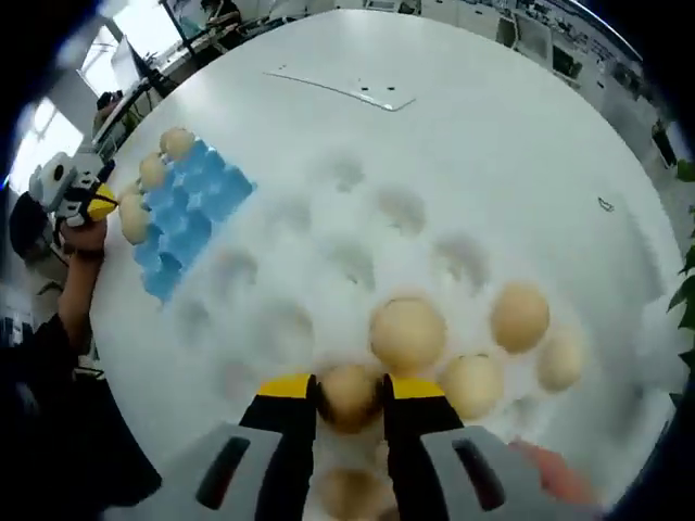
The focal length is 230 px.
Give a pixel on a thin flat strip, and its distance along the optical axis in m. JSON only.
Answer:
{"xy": [342, 90], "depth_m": 0.229}

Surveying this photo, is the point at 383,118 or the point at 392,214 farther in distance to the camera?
the point at 383,118

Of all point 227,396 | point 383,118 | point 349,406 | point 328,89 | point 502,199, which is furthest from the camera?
point 328,89

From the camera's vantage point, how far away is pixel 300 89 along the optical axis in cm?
24.2

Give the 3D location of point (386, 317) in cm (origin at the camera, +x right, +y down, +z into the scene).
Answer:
(1.9, 2.6, 12.0)

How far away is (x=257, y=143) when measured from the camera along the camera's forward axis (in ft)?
0.715

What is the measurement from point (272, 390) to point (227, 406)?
0.251 feet

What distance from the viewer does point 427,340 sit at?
108 mm

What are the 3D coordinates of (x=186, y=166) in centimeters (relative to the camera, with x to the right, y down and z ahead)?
(-18.5, -11.6, 18.9)

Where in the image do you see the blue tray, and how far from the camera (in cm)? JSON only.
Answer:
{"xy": [185, 217], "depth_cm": 17.1}

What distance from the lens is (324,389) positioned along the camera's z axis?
0.105 meters

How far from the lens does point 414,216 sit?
0.461 ft

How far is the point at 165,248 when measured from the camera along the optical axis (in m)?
0.154

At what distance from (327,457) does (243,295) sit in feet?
0.389

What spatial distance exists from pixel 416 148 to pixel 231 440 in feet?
0.793

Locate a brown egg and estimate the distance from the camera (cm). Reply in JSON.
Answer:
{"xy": [348, 392], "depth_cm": 10.3}

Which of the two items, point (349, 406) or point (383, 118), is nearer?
point (349, 406)

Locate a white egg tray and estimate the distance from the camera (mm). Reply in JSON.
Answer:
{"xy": [326, 228], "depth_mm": 144}

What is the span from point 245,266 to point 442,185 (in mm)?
153

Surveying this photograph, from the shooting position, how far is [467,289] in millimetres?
124

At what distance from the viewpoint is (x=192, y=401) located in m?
0.151
